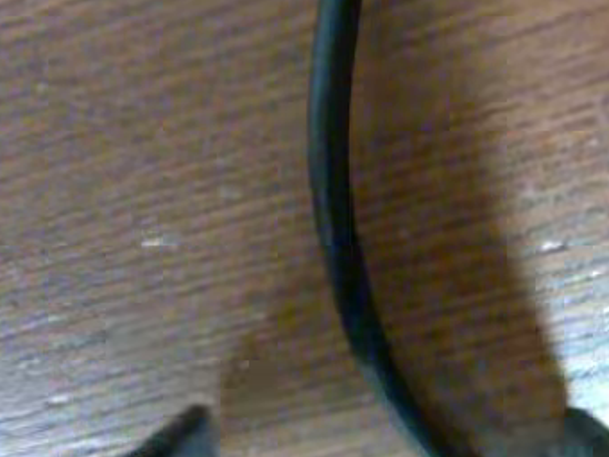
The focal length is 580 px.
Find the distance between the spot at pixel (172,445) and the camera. 8.1 cm
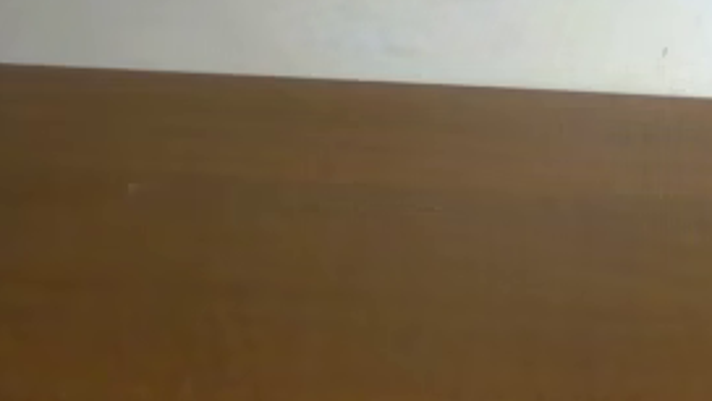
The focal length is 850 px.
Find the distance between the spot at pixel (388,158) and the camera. 52.9 cm
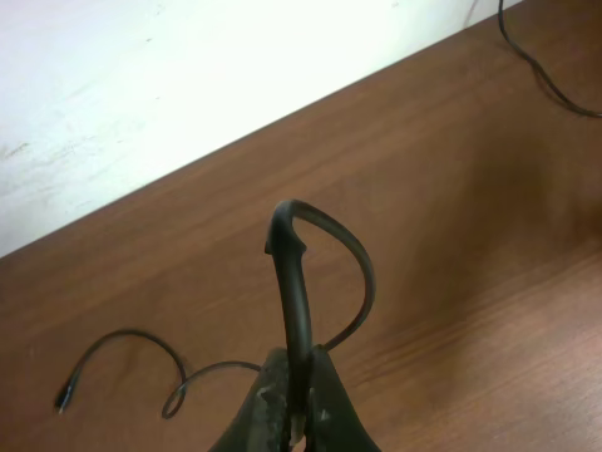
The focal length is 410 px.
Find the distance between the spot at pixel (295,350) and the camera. 8.3 cm
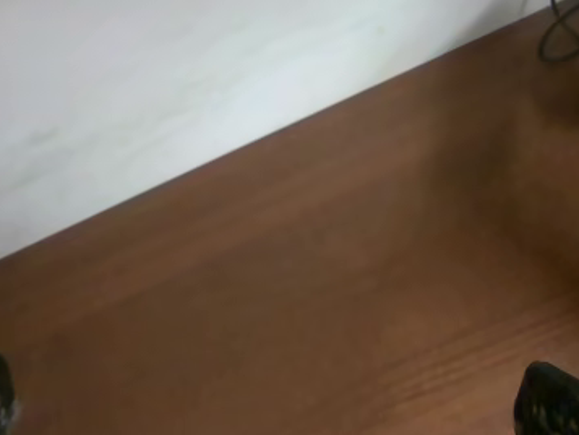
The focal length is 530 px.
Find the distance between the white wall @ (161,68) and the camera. 62.1 cm
